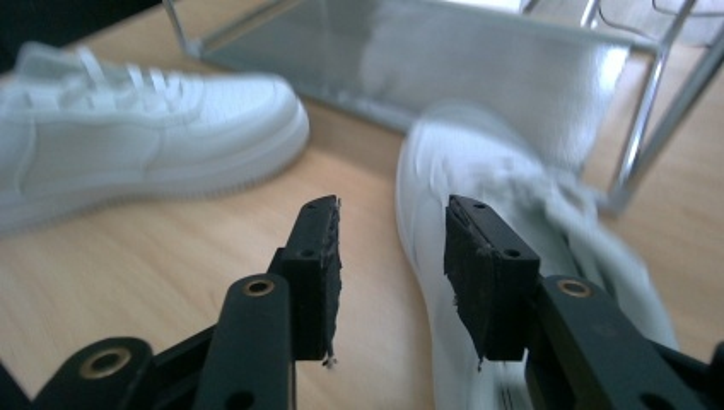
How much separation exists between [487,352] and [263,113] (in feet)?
0.811

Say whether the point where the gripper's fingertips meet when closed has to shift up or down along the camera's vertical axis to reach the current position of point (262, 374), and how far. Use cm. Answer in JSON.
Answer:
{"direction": "down", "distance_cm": 1.7}

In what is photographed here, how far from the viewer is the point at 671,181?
284 millimetres

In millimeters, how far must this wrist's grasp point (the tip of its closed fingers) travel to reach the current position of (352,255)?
148

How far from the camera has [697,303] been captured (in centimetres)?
22.2

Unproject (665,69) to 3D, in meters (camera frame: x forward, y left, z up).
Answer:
(0.376, -0.310, 0.138)

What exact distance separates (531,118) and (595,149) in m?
0.059

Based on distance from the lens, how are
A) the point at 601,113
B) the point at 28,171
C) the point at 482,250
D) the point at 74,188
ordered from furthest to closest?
the point at 601,113 → the point at 74,188 → the point at 28,171 → the point at 482,250

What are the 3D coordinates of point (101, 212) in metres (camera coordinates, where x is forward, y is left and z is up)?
(0.296, 0.209, -0.007)

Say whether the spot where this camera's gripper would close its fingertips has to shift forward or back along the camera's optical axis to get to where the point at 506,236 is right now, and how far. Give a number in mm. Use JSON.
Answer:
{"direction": "back", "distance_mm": 33}

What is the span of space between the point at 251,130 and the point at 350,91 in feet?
0.465

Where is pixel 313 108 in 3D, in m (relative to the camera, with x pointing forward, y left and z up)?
(0.369, 0.048, 0.095)

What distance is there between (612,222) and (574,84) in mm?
174

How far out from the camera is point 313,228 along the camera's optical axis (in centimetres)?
8.9

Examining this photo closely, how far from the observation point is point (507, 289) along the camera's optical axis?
0.233 feet

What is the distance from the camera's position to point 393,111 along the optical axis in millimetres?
355

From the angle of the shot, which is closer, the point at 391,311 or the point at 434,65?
the point at 391,311

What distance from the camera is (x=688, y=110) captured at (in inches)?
7.96

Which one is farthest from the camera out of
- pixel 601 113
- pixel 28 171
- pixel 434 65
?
pixel 434 65

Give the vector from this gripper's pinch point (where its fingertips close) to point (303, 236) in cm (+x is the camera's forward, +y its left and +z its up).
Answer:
(-2.7, 2.2, -0.1)

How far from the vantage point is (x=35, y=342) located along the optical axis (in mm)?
230

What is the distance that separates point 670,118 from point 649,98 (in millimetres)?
179

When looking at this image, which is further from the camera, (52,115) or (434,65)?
(434,65)

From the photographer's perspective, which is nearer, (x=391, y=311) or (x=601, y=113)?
(x=391, y=311)

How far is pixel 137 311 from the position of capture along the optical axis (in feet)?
0.783

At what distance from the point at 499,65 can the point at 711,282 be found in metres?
0.269

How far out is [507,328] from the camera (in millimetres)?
74
